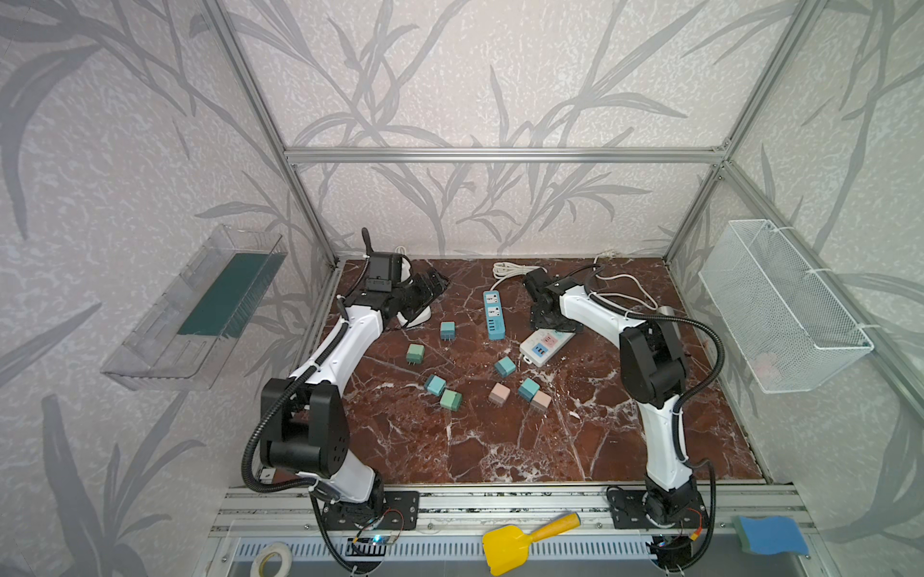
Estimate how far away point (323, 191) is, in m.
1.080
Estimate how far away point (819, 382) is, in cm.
69.6
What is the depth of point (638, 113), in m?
0.913
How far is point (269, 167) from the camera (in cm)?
93.9
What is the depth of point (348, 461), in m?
0.562
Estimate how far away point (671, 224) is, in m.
1.194
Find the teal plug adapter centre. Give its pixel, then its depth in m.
(506, 366), 0.959 m
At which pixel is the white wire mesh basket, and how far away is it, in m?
(799, 333), 0.630 m
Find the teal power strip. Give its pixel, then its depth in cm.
(493, 308), 107.3 cm
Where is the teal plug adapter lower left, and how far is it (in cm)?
(436, 384), 92.5 cm
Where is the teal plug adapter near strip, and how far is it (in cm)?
(448, 330), 103.1 cm
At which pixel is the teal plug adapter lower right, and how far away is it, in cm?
(529, 388), 91.8 cm
